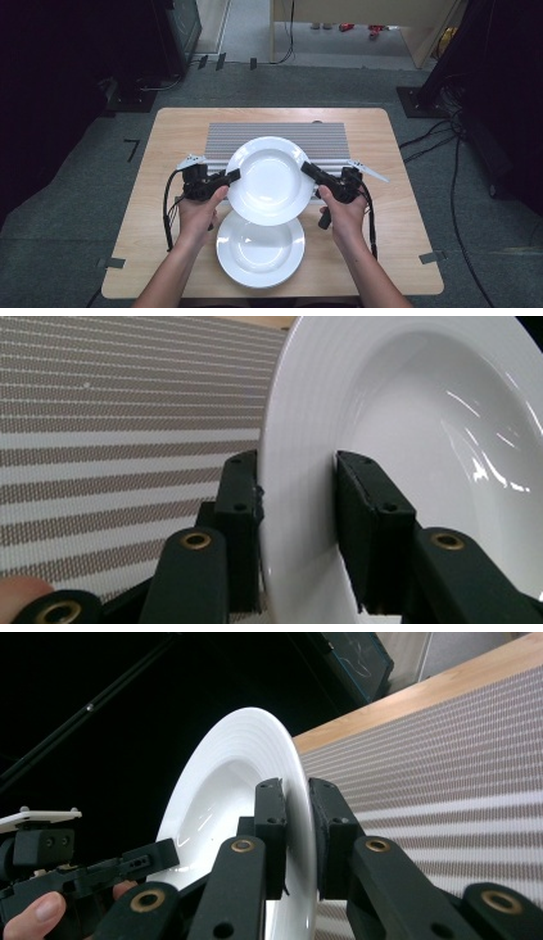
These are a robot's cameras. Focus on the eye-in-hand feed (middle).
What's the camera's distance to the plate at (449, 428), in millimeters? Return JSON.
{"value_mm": 176}
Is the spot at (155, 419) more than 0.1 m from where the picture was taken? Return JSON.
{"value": true}
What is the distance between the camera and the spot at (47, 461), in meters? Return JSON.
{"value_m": 0.203}
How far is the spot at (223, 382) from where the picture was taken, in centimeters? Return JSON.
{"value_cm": 32.5}
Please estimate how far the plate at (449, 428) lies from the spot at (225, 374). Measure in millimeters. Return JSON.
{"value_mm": 213}
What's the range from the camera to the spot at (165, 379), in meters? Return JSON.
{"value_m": 0.291}
